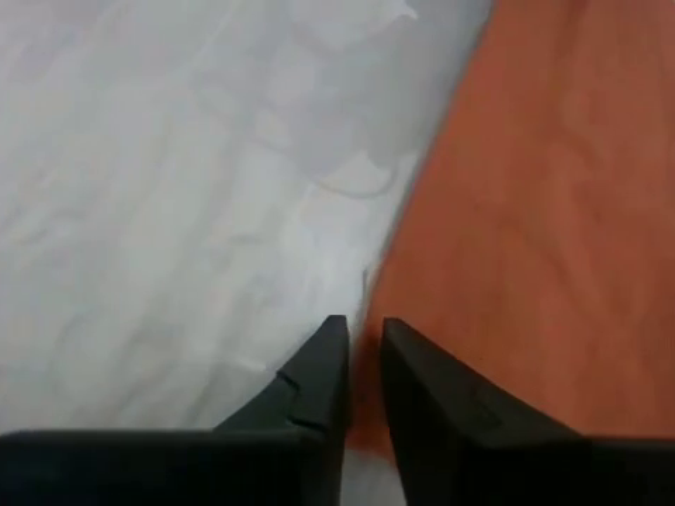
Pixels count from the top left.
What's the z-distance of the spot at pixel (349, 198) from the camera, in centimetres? That's 12.6 centimetres.
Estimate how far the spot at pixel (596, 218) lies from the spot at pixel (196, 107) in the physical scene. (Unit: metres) Around 0.120 metres, point to point.
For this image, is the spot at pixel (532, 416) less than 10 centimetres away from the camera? Yes
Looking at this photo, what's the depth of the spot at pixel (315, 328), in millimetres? 111 millimetres, roughly.
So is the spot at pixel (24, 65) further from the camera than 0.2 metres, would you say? No
